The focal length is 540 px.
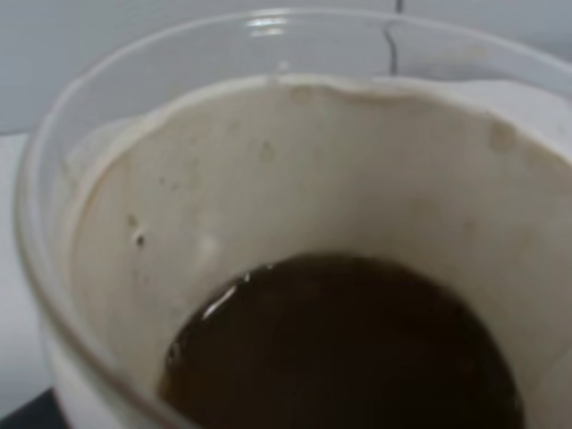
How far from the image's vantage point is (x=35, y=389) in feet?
0.665
